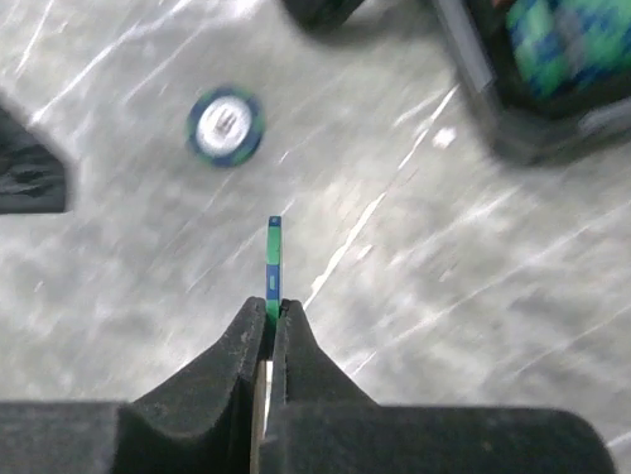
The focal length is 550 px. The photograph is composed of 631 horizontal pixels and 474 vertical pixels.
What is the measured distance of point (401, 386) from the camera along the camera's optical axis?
0.771ft

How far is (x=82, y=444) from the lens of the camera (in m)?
0.03

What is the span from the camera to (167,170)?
0.27 metres

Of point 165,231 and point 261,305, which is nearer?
point 261,305

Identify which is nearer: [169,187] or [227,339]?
[227,339]

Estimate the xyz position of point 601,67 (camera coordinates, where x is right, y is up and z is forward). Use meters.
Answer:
(0.100, 0.059, 0.195)

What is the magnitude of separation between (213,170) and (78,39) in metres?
0.11

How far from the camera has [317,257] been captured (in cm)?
25.0

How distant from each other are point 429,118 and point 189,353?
0.509 feet

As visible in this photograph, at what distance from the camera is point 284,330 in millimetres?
116

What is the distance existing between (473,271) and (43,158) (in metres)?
0.17

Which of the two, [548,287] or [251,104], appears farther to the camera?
[251,104]

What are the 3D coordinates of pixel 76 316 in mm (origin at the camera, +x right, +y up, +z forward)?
(-123, -41, 275)

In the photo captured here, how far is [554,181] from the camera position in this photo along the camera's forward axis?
0.23 metres

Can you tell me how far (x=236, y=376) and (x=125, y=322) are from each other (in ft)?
0.65

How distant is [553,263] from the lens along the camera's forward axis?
0.746 feet

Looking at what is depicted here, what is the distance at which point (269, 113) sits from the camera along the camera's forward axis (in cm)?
26.3

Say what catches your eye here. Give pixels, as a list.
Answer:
- blue-green chip [274, 264]
